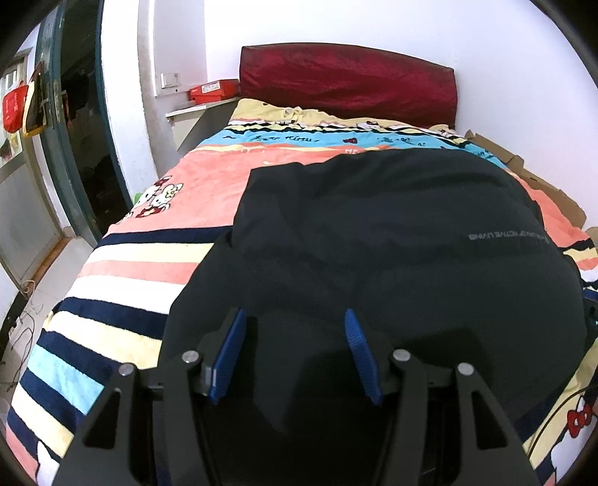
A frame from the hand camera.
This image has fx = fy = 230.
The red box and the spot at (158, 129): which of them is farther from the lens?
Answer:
red box
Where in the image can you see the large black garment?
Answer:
(374, 231)
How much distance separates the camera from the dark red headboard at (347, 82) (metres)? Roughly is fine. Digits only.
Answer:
1.09
